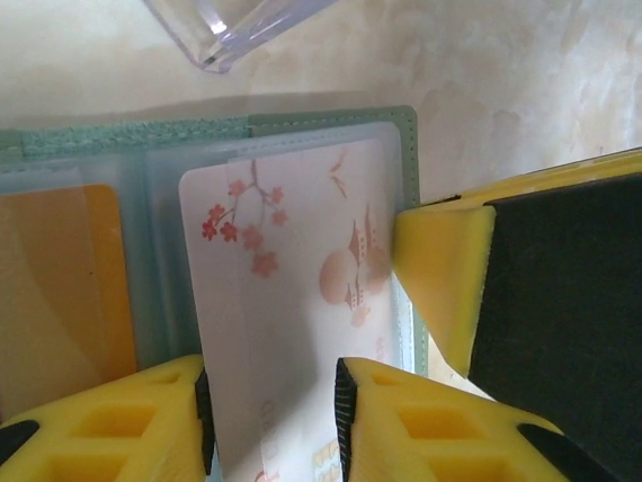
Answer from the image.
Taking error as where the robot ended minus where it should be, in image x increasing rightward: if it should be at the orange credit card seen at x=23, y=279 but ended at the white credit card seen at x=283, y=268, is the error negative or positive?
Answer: positive
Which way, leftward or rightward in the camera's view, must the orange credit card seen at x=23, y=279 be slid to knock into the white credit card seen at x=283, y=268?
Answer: rightward
